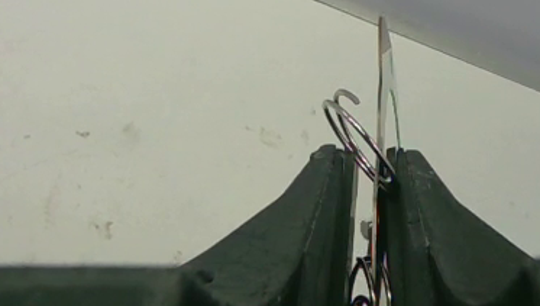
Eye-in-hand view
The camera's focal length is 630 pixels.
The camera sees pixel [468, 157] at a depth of 61 cm.
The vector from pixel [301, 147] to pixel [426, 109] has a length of 15 cm.
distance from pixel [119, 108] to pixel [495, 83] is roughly 39 cm
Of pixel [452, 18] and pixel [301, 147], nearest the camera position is pixel [301, 147].
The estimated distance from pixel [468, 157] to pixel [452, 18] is 19 cm.
